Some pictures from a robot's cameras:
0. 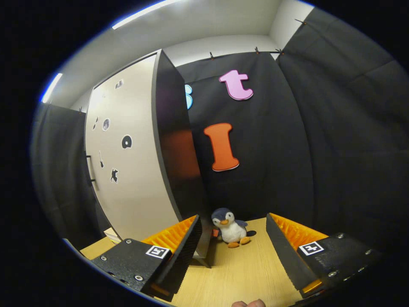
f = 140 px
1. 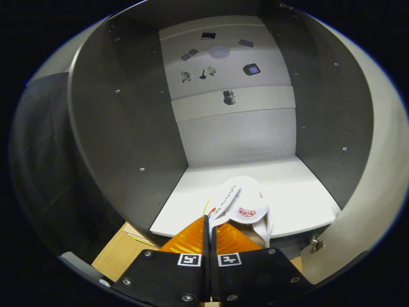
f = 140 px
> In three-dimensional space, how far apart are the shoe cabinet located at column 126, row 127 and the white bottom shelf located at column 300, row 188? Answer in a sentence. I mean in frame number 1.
From the shoe cabinet located at column 126, row 127 to the white bottom shelf located at column 300, row 188 it is 356 mm.
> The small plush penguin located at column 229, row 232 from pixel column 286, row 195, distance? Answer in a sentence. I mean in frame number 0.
Pixel column 286, row 195 lies at a distance from the small plush penguin located at column 229, row 232 of about 482 mm.
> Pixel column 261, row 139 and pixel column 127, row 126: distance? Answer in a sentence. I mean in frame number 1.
The estimated distance from pixel column 127, row 126 to pixel column 261, row 139 is 333 mm.
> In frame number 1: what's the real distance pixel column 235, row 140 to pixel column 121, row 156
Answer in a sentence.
A string stretched from pixel column 235, row 140 to pixel column 121, row 156 would measure 297 mm.
